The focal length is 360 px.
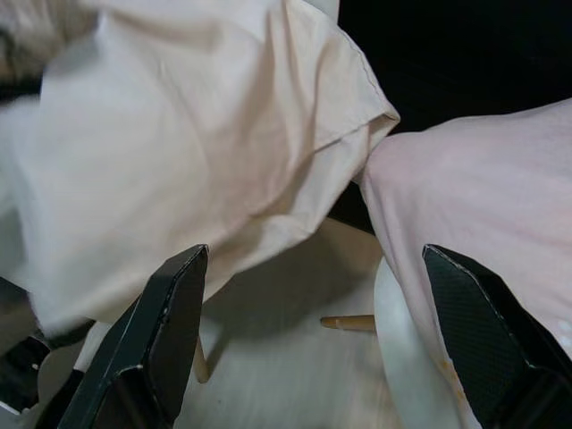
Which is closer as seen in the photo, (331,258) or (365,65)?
(365,65)

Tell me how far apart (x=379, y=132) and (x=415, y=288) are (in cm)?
15.1

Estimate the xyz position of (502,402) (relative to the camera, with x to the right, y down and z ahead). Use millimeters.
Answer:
(45, 40, 76)

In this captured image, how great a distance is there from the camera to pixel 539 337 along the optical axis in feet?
0.243

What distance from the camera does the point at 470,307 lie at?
0.090 m

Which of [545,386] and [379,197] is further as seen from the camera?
[379,197]

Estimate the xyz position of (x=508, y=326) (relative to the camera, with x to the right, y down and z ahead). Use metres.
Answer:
(0.047, 0.025, 0.076)

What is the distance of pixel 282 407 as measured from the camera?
2.148ft

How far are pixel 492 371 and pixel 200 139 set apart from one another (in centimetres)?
22.0

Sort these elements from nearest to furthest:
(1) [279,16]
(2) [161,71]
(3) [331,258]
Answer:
1. (2) [161,71]
2. (1) [279,16]
3. (3) [331,258]

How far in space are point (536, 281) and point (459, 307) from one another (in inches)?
7.00

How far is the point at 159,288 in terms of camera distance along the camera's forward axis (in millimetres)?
83

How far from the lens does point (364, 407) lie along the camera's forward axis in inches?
26.55

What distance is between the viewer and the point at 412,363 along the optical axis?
0.330m

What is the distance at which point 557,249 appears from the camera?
9.12 inches

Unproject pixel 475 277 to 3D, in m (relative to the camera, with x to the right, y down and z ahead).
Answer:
(0.047, 0.017, 0.089)

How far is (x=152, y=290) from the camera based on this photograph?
0.082 meters

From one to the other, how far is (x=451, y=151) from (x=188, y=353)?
29.5cm

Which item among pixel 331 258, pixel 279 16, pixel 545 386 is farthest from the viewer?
pixel 331 258

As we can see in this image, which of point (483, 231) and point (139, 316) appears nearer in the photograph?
point (139, 316)

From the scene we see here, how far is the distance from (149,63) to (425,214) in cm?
24.5

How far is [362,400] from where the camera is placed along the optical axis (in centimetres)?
68.2

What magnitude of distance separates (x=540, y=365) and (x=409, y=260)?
0.846 feet
